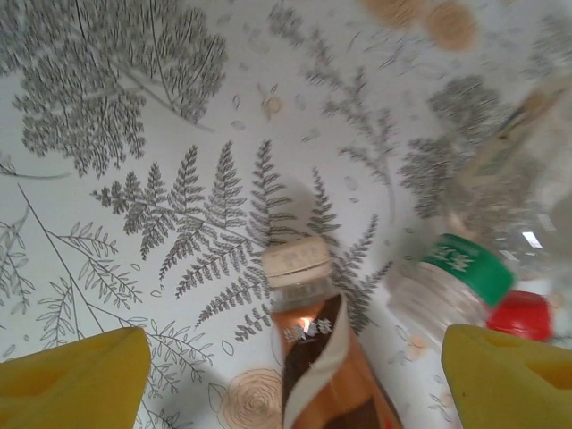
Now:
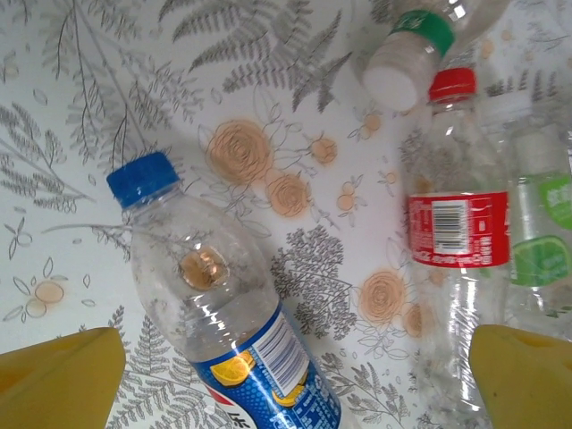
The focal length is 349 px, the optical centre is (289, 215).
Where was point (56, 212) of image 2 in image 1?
out of view
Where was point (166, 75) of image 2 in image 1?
[174, 333]
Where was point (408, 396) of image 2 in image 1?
out of view
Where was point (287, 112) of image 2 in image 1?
hidden
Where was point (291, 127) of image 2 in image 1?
hidden
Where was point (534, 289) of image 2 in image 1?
out of view
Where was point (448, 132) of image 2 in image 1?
hidden
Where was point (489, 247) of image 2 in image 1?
out of view
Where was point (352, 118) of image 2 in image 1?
[394, 338]
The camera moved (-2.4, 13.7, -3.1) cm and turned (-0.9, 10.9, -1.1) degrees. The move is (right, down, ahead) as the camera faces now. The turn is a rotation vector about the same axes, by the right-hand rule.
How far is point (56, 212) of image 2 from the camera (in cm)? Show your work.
In image 1: out of view, so can't triangulate
Depth ≈ 18.1 cm
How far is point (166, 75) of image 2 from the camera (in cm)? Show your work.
In image 1: (174, 333)
Lens distortion: small
Without the rotation = (174, 333) rotated by (0.9, -10.9, 1.1) degrees = (93, 334)
Parallax in y = 334 - 75 = 259 px
Pixels from centre = 334 - 215 = 119 px
Depth = (focal length · move down - pixels from centre · move ahead) / parallax = (349 · 13.7 - 119 · (-3.1)) / 259 = (4781.3 - (-368.9)) / 259 = 5150.2 / 259 = 19.9 cm
